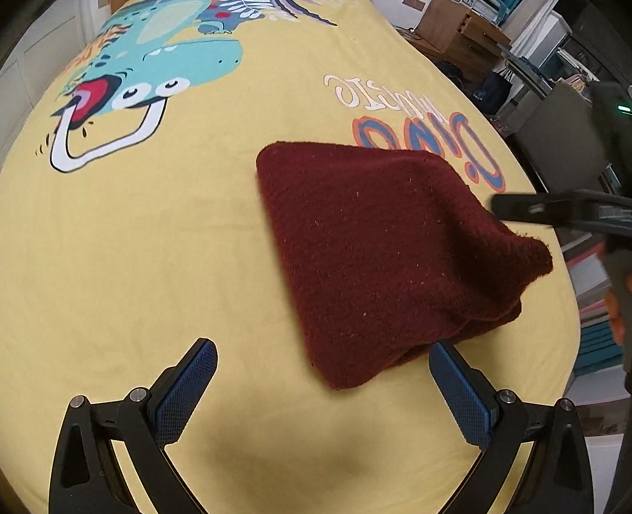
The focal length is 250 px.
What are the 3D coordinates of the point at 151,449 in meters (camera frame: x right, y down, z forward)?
(-0.043, 0.048, 0.040)

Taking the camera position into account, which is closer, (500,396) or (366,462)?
(500,396)

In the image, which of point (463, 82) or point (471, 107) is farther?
point (463, 82)

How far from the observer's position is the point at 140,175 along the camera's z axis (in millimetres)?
246

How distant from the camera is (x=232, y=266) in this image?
0.751 feet

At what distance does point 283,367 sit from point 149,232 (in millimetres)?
194

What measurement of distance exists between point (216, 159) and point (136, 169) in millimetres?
111

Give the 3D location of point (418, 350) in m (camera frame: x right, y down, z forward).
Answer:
(0.101, 0.091, 0.224)

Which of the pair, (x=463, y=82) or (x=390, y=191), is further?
(x=463, y=82)

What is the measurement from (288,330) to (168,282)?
12.4 centimetres

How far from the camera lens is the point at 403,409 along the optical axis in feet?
0.71

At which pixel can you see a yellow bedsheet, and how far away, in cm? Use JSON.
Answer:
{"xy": [154, 257], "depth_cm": 22.0}

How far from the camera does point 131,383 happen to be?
6.84 inches

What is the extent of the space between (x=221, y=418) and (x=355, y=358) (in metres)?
0.13

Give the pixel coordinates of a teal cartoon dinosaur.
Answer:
[154, 67]

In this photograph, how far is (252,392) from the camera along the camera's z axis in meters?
0.19

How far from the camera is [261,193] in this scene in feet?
0.87

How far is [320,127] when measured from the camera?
327mm

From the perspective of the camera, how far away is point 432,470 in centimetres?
19.6
